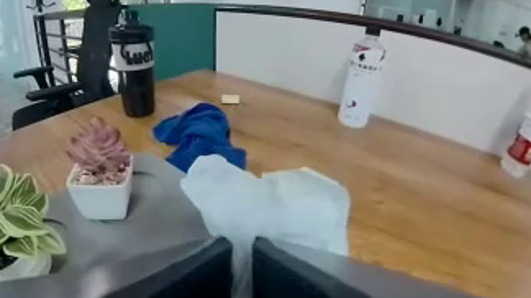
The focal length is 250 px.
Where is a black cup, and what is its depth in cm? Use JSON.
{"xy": [135, 59], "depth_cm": 43.8}
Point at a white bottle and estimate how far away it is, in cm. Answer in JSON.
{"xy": [366, 81], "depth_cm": 46.4}
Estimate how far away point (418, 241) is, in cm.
25.0
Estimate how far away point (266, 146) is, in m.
0.435
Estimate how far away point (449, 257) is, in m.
0.223
